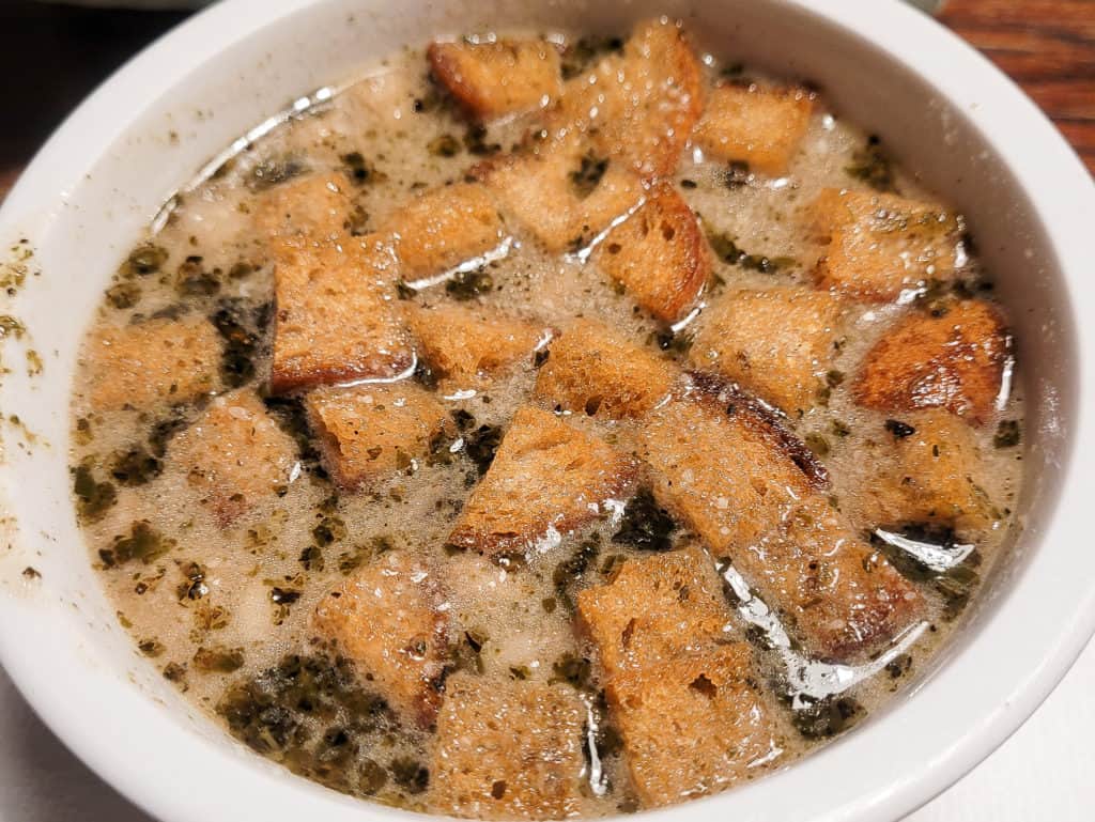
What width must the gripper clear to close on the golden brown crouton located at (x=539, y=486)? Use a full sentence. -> Edge to edge, the golden brown crouton located at (x=539, y=486) spans 0.013 m.
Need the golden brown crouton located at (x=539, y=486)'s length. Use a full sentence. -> The longest side of the golden brown crouton located at (x=539, y=486) is approximately 0.021 m.
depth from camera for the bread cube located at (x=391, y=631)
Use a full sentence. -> From where the picture was taken, the bread cube located at (x=391, y=631) is about 0.162 m away.
